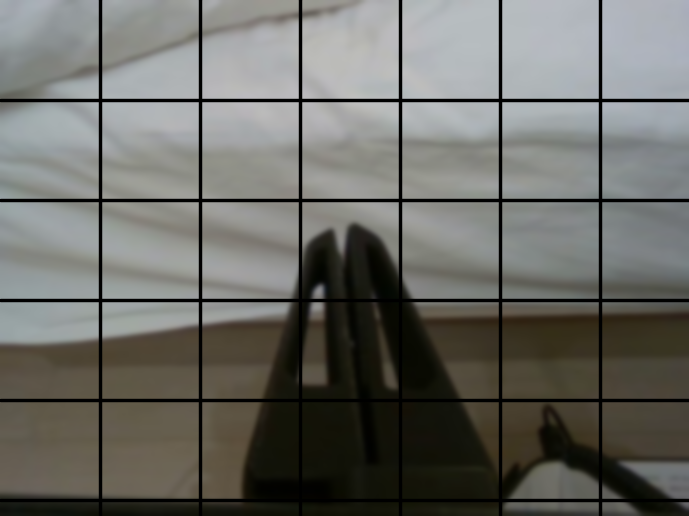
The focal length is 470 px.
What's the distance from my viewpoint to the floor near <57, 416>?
29.1 inches.
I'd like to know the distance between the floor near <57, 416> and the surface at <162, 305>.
16.7 inches.
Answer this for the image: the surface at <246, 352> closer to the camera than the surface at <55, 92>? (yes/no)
No.
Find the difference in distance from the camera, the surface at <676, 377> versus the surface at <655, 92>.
17.6 inches.
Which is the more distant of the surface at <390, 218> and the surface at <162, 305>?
The surface at <162, 305>.
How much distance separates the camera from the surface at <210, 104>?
14.5 inches.
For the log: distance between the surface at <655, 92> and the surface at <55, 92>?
18.9 inches.
